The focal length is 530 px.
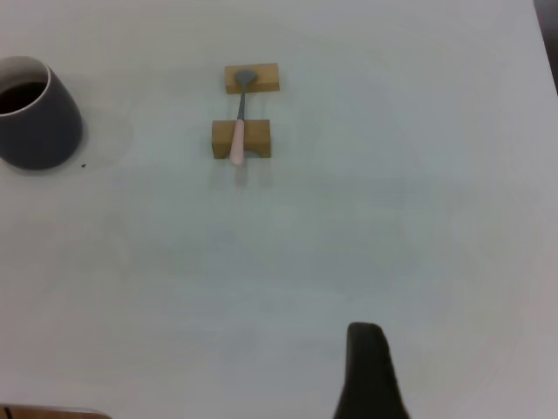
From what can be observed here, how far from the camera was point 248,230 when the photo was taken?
1.578 ft

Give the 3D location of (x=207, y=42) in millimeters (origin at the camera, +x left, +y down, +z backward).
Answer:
(76, -192, -594)

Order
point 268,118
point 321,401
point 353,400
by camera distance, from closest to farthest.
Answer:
1. point 353,400
2. point 321,401
3. point 268,118

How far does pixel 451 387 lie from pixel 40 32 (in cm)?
55.8

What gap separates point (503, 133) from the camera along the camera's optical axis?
0.531 meters

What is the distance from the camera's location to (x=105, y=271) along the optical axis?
18.27 inches

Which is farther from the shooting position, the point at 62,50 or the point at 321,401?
the point at 62,50

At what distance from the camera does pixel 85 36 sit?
1.970ft

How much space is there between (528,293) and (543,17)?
39.6 centimetres

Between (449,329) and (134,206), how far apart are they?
297 millimetres

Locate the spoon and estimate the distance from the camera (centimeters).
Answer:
(238,132), 50.0 centimeters

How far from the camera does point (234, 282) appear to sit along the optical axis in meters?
0.456

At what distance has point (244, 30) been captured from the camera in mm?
602

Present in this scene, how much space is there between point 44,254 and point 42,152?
0.097 m

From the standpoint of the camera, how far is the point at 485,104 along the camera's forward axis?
549 millimetres

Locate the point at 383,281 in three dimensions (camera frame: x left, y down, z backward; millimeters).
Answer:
(-93, 58, -455)

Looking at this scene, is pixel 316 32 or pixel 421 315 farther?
pixel 316 32

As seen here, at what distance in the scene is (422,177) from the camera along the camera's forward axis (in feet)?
1.660

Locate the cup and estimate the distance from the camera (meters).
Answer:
(36,122), 0.470 meters
